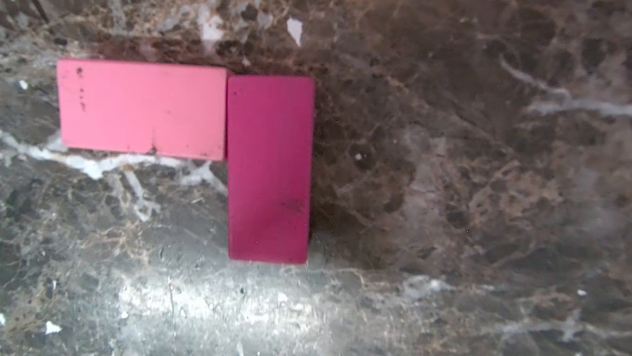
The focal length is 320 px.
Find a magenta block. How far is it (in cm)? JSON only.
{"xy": [269, 168], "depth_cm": 10.9}
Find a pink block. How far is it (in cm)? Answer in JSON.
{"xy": [142, 108], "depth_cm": 11.0}
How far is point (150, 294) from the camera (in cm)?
14.1
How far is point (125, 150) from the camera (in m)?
0.114
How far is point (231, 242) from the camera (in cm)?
11.6
